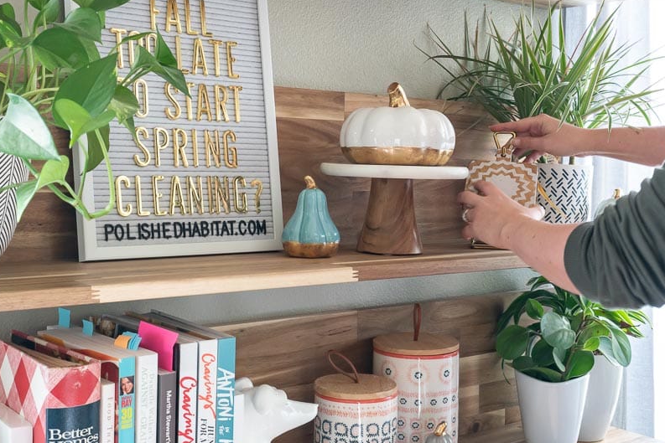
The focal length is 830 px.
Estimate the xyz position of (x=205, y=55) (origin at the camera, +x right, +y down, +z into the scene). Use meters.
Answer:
(-0.18, -0.23, 1.15)

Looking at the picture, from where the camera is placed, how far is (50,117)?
3.33ft

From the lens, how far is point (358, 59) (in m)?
1.34

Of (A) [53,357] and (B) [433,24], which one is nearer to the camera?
(A) [53,357]

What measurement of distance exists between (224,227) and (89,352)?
29cm

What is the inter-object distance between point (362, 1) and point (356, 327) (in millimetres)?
528

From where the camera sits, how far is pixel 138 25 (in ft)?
3.55

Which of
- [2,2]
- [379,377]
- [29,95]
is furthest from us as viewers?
[379,377]

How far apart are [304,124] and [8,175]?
1.70ft

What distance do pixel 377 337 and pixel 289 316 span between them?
15 centimetres

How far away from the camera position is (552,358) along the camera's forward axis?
1354mm

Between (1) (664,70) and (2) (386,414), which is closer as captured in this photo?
(2) (386,414)

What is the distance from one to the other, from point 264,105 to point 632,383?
0.98m

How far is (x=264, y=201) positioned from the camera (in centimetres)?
118

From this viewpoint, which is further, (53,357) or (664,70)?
(664,70)

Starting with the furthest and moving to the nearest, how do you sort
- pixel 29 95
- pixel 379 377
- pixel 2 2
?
pixel 379 377 > pixel 2 2 > pixel 29 95

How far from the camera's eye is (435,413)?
49.8 inches

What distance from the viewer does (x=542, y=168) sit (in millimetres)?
1325

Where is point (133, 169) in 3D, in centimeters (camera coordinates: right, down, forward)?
(-26, -7, 107)

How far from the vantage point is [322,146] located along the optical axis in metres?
1.28

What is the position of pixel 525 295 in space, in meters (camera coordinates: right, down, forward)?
(0.33, 0.13, 1.44)

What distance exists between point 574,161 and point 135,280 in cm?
85

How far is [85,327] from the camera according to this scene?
3.27 feet
